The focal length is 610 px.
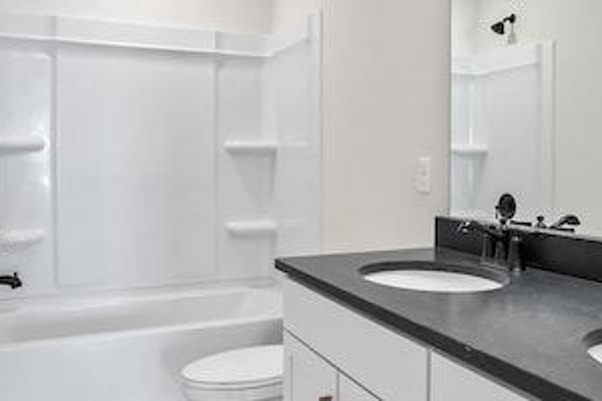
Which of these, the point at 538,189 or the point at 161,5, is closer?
the point at 538,189

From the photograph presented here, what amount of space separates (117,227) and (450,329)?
9.16 ft

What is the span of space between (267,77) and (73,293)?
1.60 m

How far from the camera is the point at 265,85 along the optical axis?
3.70m

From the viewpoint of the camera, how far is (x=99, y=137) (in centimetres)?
346

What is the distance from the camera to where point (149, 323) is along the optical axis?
11.3 ft

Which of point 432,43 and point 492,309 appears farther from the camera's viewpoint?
point 432,43

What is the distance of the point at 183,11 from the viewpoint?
11.6 ft

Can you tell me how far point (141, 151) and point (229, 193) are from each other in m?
0.54

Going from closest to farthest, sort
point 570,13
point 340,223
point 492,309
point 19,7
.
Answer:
point 492,309
point 570,13
point 340,223
point 19,7

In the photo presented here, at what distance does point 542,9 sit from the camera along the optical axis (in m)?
1.61

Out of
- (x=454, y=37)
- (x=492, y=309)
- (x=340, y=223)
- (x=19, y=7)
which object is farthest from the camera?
(x=19, y=7)

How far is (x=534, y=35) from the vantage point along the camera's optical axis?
165 cm

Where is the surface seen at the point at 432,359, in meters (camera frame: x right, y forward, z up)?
(0.23, 1.02, -0.27)

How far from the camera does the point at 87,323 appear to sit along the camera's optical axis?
3.32 meters

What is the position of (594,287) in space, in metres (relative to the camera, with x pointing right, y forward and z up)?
(0.67, 1.33, -0.20)

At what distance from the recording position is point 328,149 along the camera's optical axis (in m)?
2.89

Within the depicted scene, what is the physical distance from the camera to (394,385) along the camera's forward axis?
1.14 metres

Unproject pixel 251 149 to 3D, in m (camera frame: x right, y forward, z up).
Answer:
(-0.27, 3.65, 0.30)

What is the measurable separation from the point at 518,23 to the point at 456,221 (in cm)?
65

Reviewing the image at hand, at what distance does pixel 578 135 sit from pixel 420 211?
75 centimetres

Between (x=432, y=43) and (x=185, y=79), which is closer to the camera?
(x=432, y=43)

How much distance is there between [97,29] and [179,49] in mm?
420
